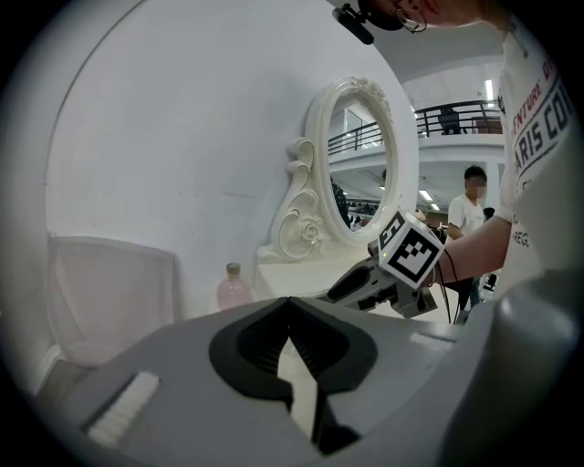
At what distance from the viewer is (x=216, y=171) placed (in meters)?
0.282

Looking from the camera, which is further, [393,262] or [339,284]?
[339,284]

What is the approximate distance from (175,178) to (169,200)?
51 mm

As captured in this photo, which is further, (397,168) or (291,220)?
(397,168)

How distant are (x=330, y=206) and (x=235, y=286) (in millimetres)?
321

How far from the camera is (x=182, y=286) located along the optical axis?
28.4cm

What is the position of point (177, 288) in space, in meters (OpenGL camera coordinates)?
(-0.282, -0.145, -0.277)

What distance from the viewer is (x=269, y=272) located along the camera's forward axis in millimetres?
307

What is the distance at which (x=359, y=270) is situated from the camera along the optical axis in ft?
0.752

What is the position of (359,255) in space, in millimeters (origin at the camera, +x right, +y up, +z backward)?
(284, -98, -516)

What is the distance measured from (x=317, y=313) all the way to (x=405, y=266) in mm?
132

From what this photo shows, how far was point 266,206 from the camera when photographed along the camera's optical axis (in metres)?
0.351

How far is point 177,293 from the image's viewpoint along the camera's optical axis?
0.912 feet

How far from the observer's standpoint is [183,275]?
283 millimetres

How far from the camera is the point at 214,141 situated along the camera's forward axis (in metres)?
0.264

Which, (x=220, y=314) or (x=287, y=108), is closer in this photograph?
(x=220, y=314)

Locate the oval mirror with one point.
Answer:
(360, 164)

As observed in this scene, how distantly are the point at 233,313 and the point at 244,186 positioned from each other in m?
0.299
